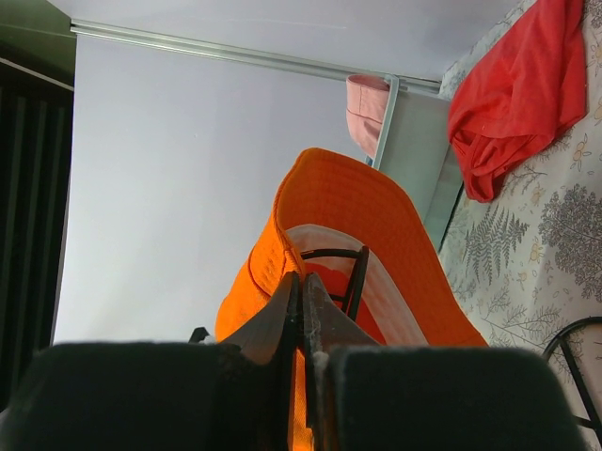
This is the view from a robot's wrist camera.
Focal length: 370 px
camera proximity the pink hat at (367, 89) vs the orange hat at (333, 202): The orange hat.
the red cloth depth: 35.5 cm.
